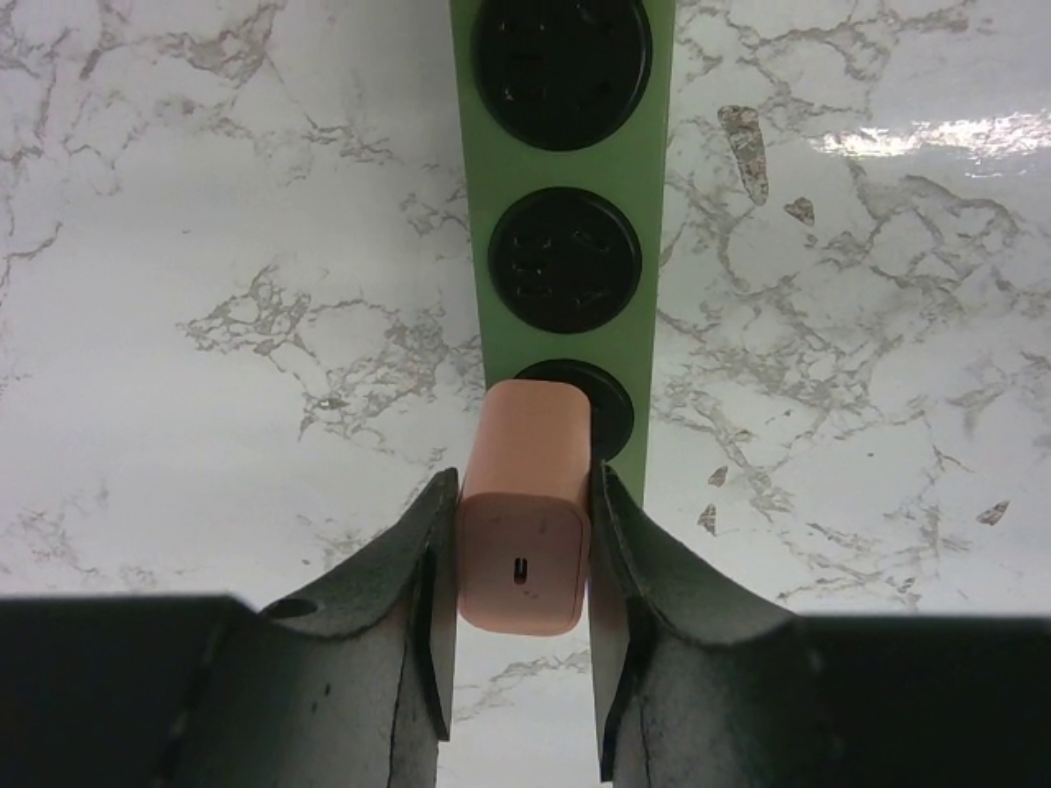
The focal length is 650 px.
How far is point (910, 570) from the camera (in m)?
0.229
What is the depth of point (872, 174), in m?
0.161
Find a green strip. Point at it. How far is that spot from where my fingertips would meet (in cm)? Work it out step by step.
Where the fingertips would meet: pixel (527, 476), depth ≈ 14.9 cm
Green strip: pixel (621, 168), depth ≈ 14.2 cm
Forward = object depth - fingertip depth = 14.2 - 14.9 = -0.7 cm
Right of the fingertips ≈ 2.1 cm
Down from the fingertips ≈ -6.9 cm
Total distance = √(forward² + right² + down²) = √((-0.7)² + 2.1² + (-6.9)²) = 7.2 cm
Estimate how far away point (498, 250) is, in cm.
15.5
